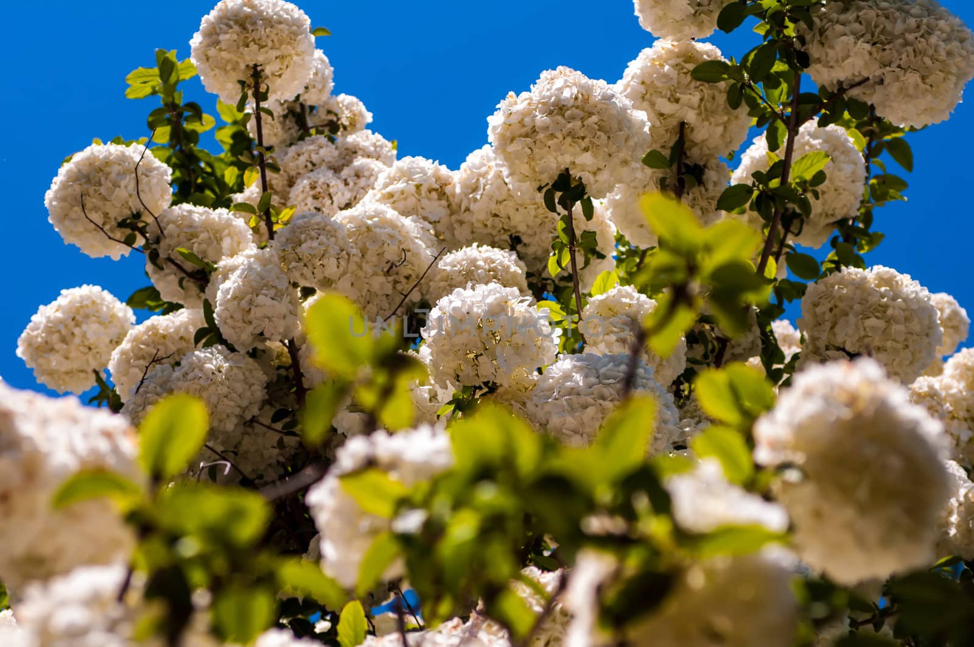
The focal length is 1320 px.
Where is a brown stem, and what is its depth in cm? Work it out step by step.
Location: (783, 175)
Opposite edges: (762, 275), (801, 74)
Size in pixels = √((801 − 762)² + (275 − 74)²) = 205 px
Actual size ≈ 13.8 cm
Distance from the camera = focal length × actual size ÷ size in pixels = 1320 × 13.8 ÷ 205 = 88.9 cm
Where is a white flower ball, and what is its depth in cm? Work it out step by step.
Location: (855, 470)
Opposite edges: (820, 366), (890, 573)
Size in pixels = √((890 − 820)² + (573 − 366)²) = 219 px
Actual size ≈ 7.2 cm
Distance from the camera = focal length × actual size ÷ size in pixels = 1320 × 7.2 ÷ 219 = 43.4 cm
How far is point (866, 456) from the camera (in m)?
0.433
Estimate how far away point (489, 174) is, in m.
0.981
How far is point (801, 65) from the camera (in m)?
0.892
